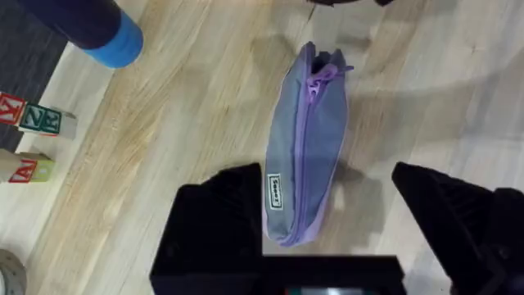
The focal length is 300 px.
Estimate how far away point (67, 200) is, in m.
0.404
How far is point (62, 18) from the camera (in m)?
0.307
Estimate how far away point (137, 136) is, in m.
0.406
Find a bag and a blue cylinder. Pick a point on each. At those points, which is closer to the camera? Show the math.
Bag: at (309, 117), depth: about 29.6 cm
Blue cylinder: at (92, 21), depth: about 32.9 cm
Depths: 29.6 < 32.9
Closer to the camera: bag
